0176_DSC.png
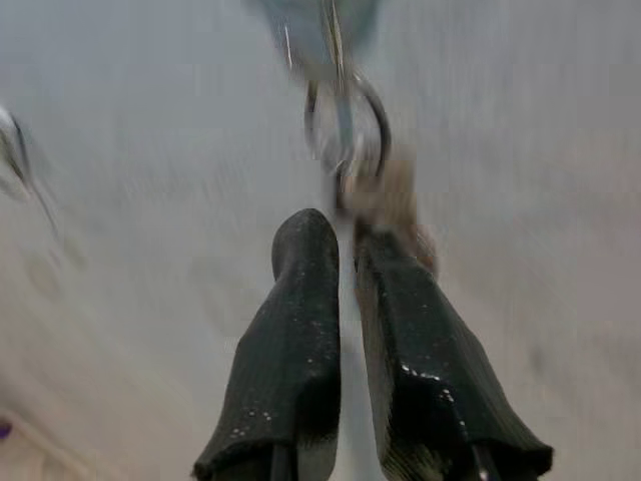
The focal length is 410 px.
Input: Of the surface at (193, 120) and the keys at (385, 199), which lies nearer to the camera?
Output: Pretty sure it's the keys at (385, 199).
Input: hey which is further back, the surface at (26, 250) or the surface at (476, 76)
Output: The surface at (26, 250) is further.
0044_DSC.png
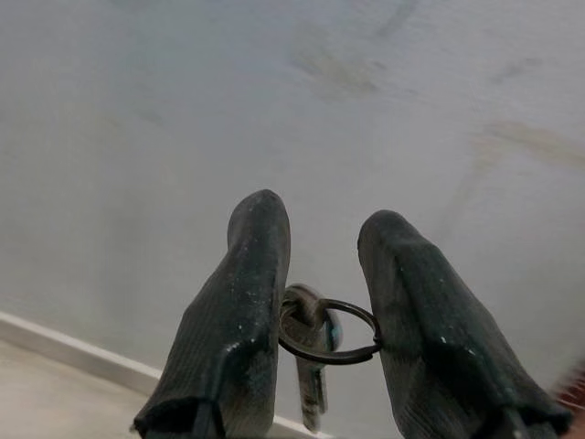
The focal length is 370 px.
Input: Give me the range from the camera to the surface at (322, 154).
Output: Close to 52.6 centimeters.
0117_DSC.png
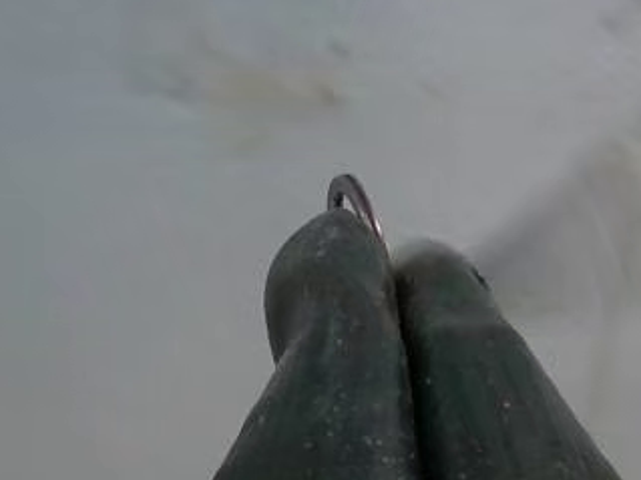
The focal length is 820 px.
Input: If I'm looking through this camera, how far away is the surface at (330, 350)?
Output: Looks like 6.9 centimeters.
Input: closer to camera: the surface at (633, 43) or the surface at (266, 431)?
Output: The surface at (266, 431).
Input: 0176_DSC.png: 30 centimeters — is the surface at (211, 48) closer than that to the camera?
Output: yes
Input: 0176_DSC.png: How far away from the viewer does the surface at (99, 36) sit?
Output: Approximately 15.4 centimeters.
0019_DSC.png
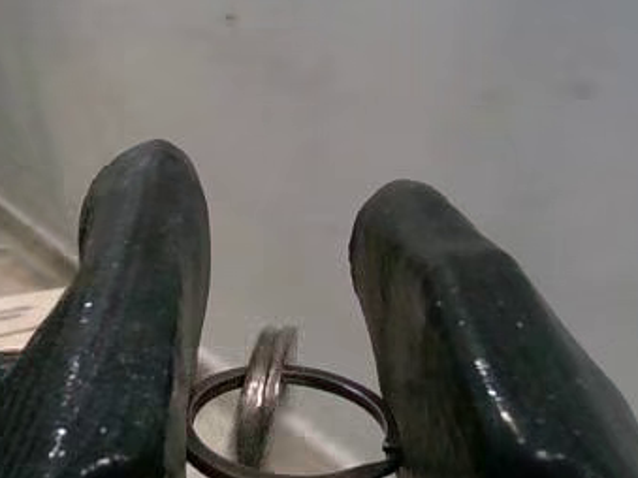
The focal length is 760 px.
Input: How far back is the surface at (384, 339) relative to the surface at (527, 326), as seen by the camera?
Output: Roughly 2.3 centimeters.
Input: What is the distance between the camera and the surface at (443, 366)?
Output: Roughly 7.0 centimeters.
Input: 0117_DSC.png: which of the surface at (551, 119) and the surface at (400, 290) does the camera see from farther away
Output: The surface at (551, 119) is the farther one.
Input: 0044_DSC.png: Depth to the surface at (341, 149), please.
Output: About 51.9 centimeters from the camera.
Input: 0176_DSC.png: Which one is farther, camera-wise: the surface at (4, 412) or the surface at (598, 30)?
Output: It would be the surface at (4, 412).
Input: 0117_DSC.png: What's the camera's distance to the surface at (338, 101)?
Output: That's 45.1 centimeters.
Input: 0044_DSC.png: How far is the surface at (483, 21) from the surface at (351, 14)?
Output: Estimated: 15.4 centimeters.
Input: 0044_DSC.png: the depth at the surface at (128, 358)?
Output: Roughly 79.1 centimeters from the viewpoint.
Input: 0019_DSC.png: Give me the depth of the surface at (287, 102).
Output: 82.3 centimeters from the camera.
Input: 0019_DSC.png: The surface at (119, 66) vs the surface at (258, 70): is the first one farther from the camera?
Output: yes
